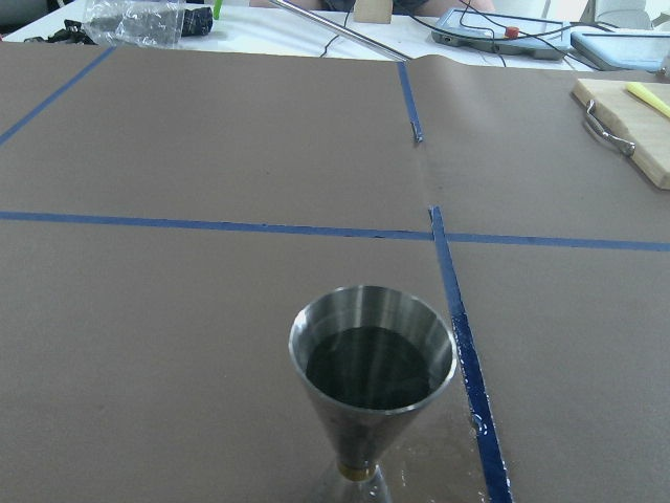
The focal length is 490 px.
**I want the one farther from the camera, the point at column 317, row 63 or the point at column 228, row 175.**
the point at column 317, row 63

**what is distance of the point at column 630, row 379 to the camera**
28 centimeters

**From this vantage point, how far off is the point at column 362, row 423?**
13 centimeters

